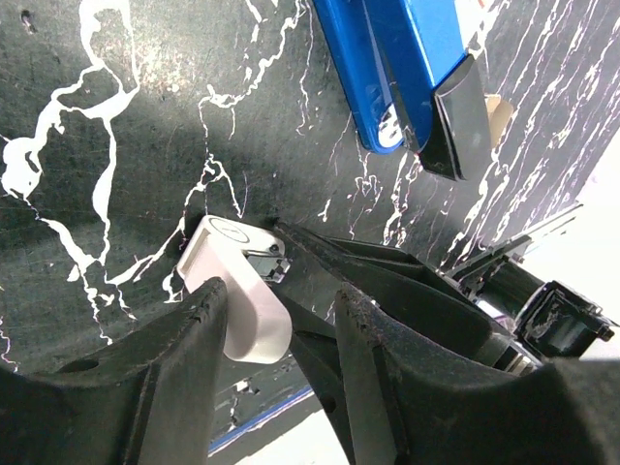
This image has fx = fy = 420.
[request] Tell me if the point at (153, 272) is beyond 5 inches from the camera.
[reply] yep
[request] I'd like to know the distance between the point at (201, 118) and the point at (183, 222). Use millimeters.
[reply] 48 millimeters
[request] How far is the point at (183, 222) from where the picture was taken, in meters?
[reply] 0.184 meters
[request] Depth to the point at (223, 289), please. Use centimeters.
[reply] 13.7 centimeters
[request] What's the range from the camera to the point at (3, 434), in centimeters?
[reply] 3.6 centimeters
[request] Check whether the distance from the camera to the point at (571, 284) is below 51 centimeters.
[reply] nope
